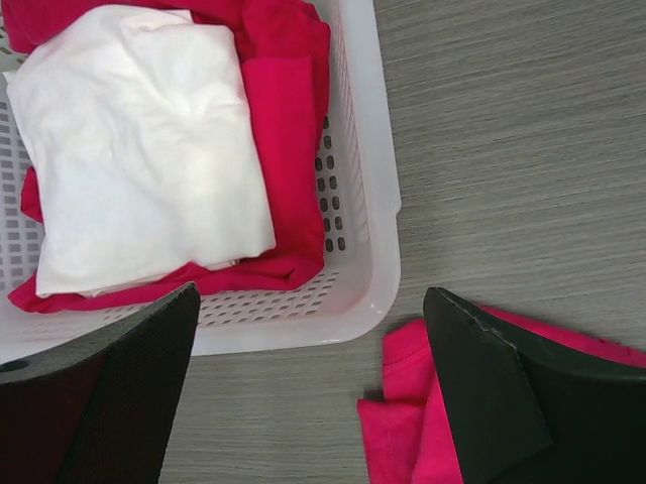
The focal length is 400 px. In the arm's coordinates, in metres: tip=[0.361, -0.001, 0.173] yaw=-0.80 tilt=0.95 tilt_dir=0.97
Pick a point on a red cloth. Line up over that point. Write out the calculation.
Red cloth: pixel (281, 35)
Going straight down, the gripper lands at: (353, 282)
Offset right in the picture ≈ -0.052 m
Offset up in the picture ≈ 0.163 m
Picture right, in the arm's axes = (cos(yaw), sin(yaw)) = (cos(-0.80), sin(-0.80)) = (0.697, -0.717)
Picture up, in the arm's axes = (-sin(yaw), cos(yaw)) = (0.717, 0.697)
Move = offset right · picture right + offset up · picture up = -0.052 · (0.697, -0.717) + 0.163 · (0.717, 0.697) = (0.081, 0.151) m
Target = tip + move = (0.361, -0.001) + (0.081, 0.151) = (0.442, 0.150) m
Length of the move = √(0.081² + 0.151²) = 0.171 m
Already lined up (within 0.02 m)? 0.171 ≥ 0.02, so no
